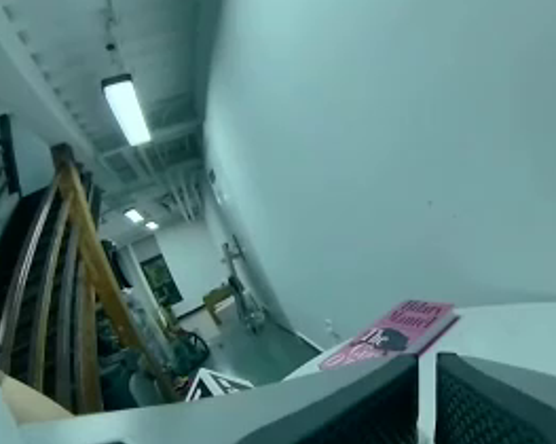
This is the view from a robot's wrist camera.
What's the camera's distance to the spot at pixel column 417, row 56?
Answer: 49 cm
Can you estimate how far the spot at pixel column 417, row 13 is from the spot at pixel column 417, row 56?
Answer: 8 cm
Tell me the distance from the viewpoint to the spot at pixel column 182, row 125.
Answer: 347 cm
